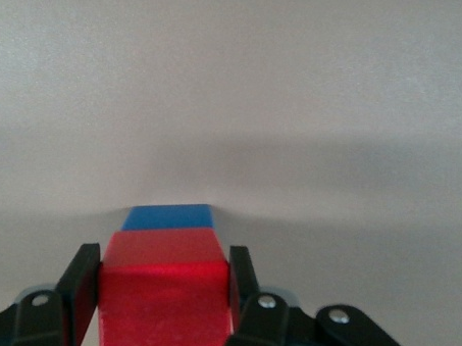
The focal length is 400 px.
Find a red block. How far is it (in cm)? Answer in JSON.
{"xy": [164, 278], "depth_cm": 14.9}
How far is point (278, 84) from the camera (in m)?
0.238
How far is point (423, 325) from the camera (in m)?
0.246
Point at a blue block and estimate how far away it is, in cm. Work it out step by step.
Location: (183, 214)
Edges: (126, 218), (212, 215)
Span in pixels = √((212 - 126)² + (218 - 215)²) = 86 px
True span ≈ 4.9 cm
Depth = focal length · true span / span in pixels = 400 · 4.9 / 86 = 22.8 cm
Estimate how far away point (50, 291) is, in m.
0.117
